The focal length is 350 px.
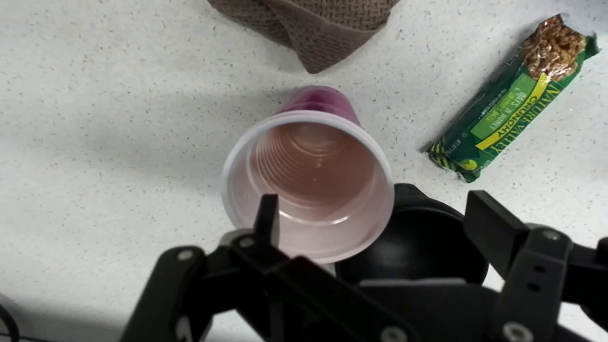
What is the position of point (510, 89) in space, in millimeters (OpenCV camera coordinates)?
(147, -59, 250)

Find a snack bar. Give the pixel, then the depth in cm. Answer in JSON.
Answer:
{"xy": [513, 101], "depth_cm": 25.2}

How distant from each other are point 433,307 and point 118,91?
312 millimetres

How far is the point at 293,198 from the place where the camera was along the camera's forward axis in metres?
0.225

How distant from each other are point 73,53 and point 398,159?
0.293 m

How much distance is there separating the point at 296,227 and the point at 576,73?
22.2 centimetres

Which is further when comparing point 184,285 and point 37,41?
point 37,41

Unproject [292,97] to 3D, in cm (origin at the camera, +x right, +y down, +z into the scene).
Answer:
(-1.2, -6.2, 29.2)

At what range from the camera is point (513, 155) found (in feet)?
0.974

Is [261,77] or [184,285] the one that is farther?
[261,77]

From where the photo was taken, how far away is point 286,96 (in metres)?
0.294

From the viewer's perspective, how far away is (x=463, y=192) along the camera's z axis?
31.7 centimetres

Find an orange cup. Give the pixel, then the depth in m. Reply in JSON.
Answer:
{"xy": [313, 180], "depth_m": 0.239}

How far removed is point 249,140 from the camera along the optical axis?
0.173m

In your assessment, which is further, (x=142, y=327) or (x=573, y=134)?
(x=573, y=134)

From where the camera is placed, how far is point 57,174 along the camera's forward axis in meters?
0.355

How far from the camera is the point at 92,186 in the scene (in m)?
0.358

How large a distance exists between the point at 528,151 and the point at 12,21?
44.3 cm

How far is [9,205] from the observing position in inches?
14.99
